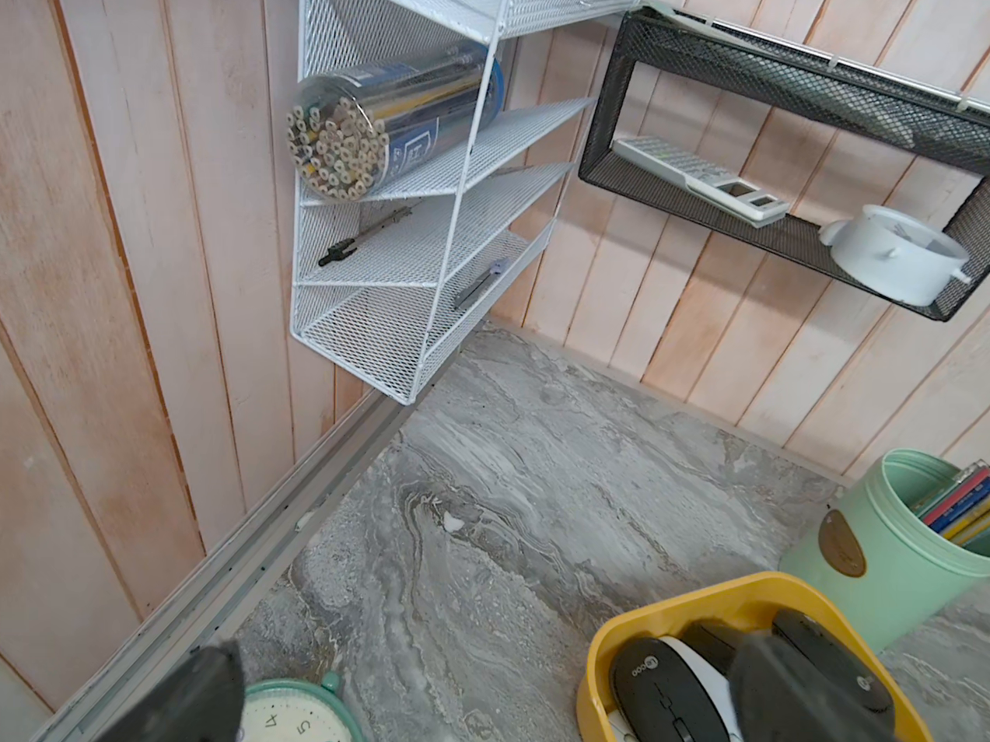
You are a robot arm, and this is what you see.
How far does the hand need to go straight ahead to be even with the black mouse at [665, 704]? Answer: 16.2 centimeters
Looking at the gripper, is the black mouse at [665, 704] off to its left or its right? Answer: right
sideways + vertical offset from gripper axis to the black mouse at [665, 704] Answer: 12.4 centimeters right / 27.6 centimeters down
